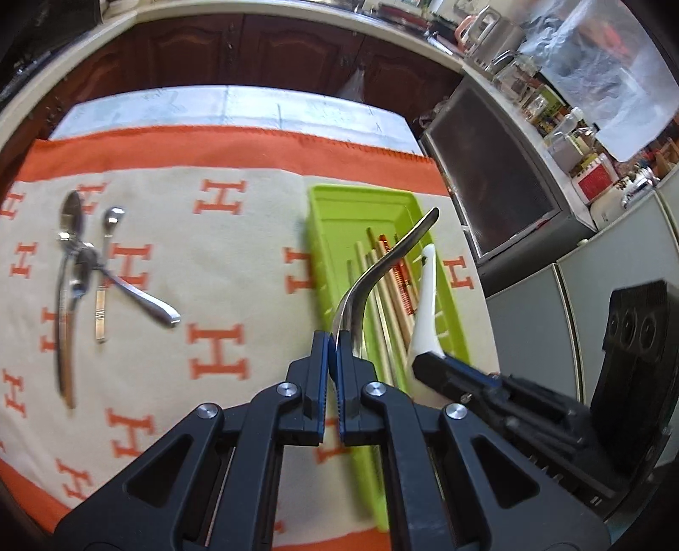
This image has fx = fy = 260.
Question: Roughly how far is point column 528, row 275 from point column 515, row 366 in the actual scene?
Answer: 0.255 metres

Question: Please verify whether the lens is less than 0.24 metres from point column 538, row 245. Write 1 for yes and 0 for no.
Answer: 0

Question: Which is nearer to the camera, would you say: point column 515, row 366 or point column 497, row 398?
Answer: point column 497, row 398

Question: From this vantage point, how far off is point column 210, row 191?
Answer: 0.239 metres

Question: Which one is less deep in the scene, point column 249, row 118 or point column 318, row 49?
Answer: point column 249, row 118

